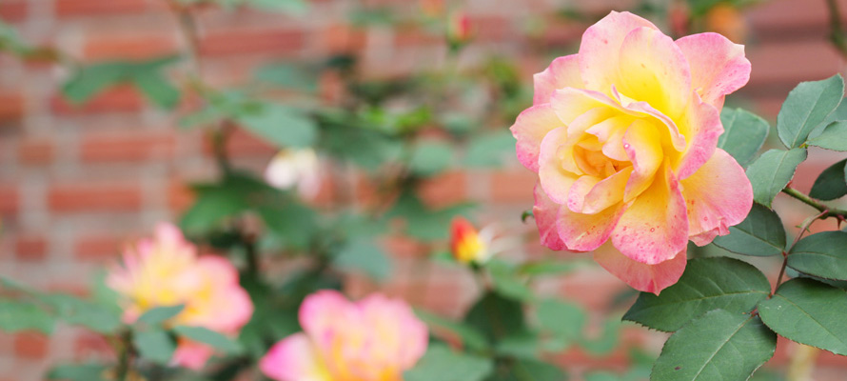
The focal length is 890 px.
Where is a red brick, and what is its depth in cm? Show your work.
Pixel: (251, 42)
Edge pixels: (200, 44), (303, 40)
Span in pixels = sqrt((303 - 200)**2 + (44 - 40)**2) = 103 px
True span ~ 16.5 cm
Distance from the camera = focal length * true span / span in pixels = 890 * 16.5 / 103 = 142.6 cm
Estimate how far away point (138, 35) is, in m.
1.486
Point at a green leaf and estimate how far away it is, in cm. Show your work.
Pixel: (701, 293)
Edge pixels: (623, 318), (762, 274)
Span in pixels = sqrt((762 - 623)**2 + (318 - 274)**2) = 146 px
True span ~ 6.0 cm
Distance from the camera = focal length * true span / span in pixels = 890 * 6.0 / 146 = 36.6 cm
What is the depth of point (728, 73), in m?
0.343
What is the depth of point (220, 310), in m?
0.681
